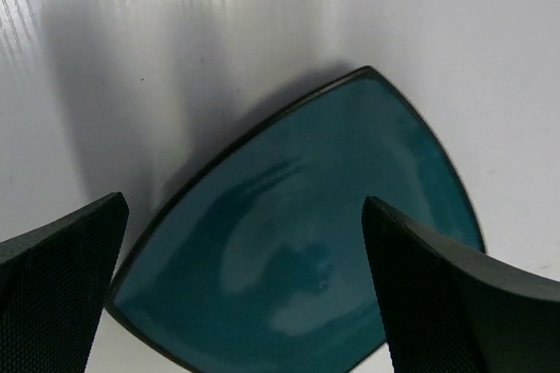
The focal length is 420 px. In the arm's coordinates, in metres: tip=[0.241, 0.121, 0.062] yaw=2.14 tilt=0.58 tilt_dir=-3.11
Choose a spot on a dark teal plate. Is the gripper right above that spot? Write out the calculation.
Dark teal plate: at (244, 282)
Going straight down, the gripper lands at: (215, 157)
Error right in the image ≈ 0.014 m
Error up in the image ≈ -0.075 m
Image right, in the arm's axes = (cos(yaw), sin(yaw)) = (cos(2.14), sin(2.14)) = (-0.539, 0.842)
Image up, in the arm's axes = (-sin(yaw), cos(yaw)) = (-0.842, -0.539)
Move = error right × image right + error up × image up = 0.014 × (-0.539, 0.842) + (-0.075) × (-0.842, -0.539) = (0.056, 0.052) m
New position = tip + move = (0.241, 0.121) + (0.056, 0.052) = (0.297, 0.173) m
Length of the move = √(0.056² + 0.052²) = 0.076 m
Lined up (within 0.02 m)? 0.076 ≥ 0.02, so no
